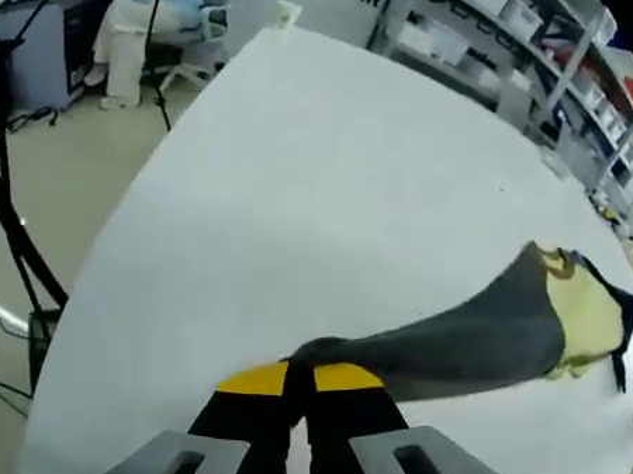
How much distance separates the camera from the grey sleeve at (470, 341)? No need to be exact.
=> 193mm
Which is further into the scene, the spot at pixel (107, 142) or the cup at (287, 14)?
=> The spot at pixel (107, 142)
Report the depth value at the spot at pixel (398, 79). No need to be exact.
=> 647mm
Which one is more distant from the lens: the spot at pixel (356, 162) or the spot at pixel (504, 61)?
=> The spot at pixel (504, 61)
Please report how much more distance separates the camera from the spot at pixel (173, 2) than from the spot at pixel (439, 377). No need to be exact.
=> 929mm
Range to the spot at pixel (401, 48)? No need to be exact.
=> 1638mm
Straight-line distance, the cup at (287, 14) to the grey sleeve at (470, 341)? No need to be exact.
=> 747mm
